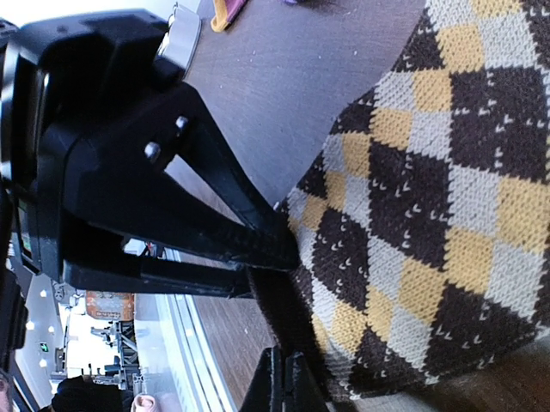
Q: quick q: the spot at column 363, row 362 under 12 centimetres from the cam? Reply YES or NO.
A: YES.
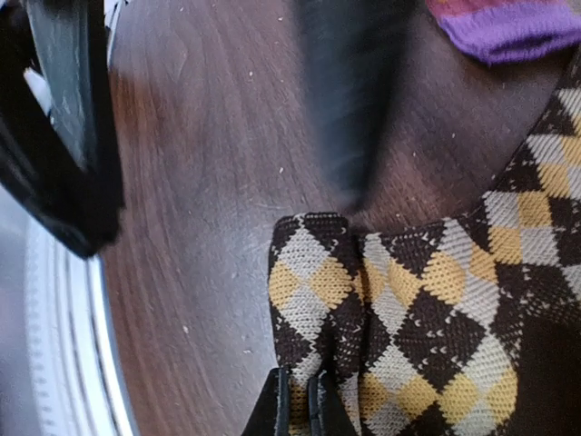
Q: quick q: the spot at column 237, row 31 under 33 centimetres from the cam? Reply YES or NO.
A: YES.
